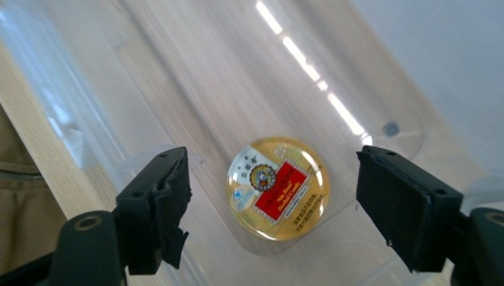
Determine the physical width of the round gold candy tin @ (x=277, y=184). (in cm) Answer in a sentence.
The span of the round gold candy tin @ (x=277, y=184) from edge to edge is 6.9 cm.
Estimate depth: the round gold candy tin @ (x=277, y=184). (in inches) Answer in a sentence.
The z-distance from the camera to the round gold candy tin @ (x=277, y=184) is 6.8 in.
